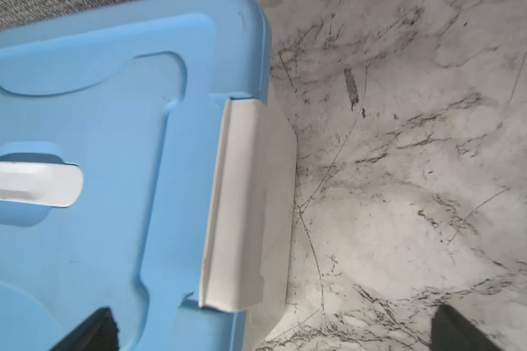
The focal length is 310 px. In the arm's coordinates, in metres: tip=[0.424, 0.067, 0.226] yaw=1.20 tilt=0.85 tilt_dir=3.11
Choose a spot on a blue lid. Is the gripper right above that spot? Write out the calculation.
Blue lid: pixel (102, 91)
Where the gripper would land: (346, 281)
Gap right in the image ≈ -0.125 m
Gap up in the image ≈ 0.115 m
Image right, in the arm's axes = (cos(yaw), sin(yaw)) = (cos(1.20), sin(1.20)) = (0.362, 0.932)
Image up, in the arm's axes = (-sin(yaw), cos(yaw)) = (-0.932, 0.362)
Move = gap right × image right + gap up × image up = -0.125 × (0.362, 0.932) + 0.115 × (-0.932, 0.362) = (-0.152, -0.075) m
New position = tip + move = (0.424, 0.067) + (-0.152, -0.075) = (0.272, -0.008) m
Distance to move = √((-0.152)² + (-0.075)²) = 0.169 m
Lined up (within 0.02 m)? 0.169 ≥ 0.02, so no
